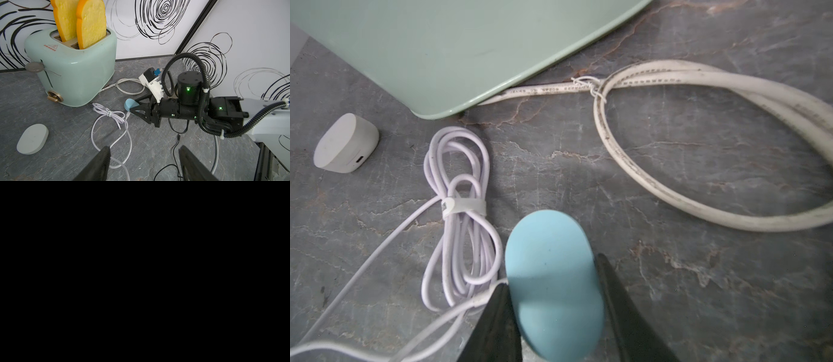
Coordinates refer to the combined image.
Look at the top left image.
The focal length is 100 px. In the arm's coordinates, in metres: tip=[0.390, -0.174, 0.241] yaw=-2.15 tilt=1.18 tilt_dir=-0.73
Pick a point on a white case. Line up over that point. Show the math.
White case: at (32, 141)
Going straight down, the gripper lands at: (112, 168)
Offset right in the image ~ -0.187 m
Offset up in the image ~ 0.040 m
Image right, in the arm's axes = (cos(yaw), sin(yaw)) = (cos(-2.15), sin(-2.15)) = (-0.547, -0.837)
Image up, in the arm's axes = (-sin(yaw), cos(yaw)) = (0.837, -0.547)
Move = offset right * image right + offset up * image up = -0.187 * (-0.547, -0.837) + 0.040 * (0.837, -0.547) = (0.136, 0.135) m
Goal = tip + move = (0.390, -0.174) + (0.136, 0.135) = (0.526, -0.039) m
Distance to move = sqrt(0.136**2 + 0.135**2) = 0.192 m
Lined up already (within 0.02 m)? 0.192 >= 0.02, so no
